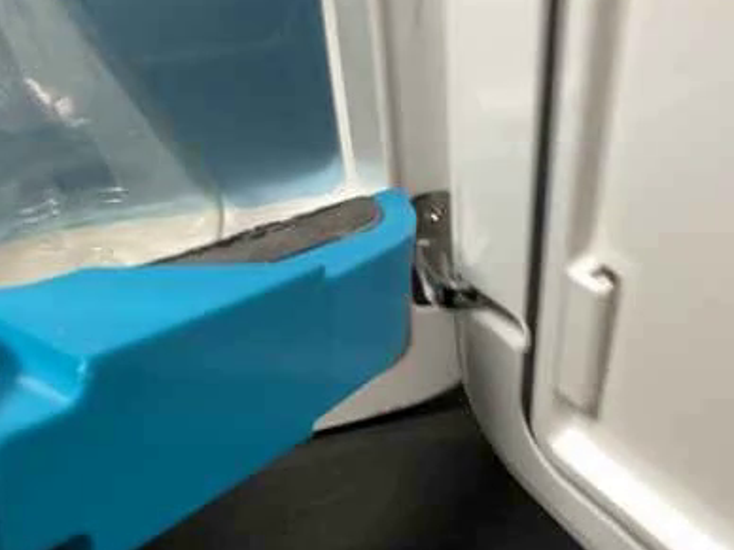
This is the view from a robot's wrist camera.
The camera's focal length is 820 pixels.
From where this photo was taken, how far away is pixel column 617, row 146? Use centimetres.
About 14.1 cm.
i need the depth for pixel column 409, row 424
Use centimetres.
About 23.7 cm.
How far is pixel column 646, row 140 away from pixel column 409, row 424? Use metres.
About 0.126 m.
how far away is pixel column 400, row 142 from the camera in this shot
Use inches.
About 7.2 in.
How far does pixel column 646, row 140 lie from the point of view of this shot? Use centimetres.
About 13.6 cm.
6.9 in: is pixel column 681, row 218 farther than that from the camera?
No.
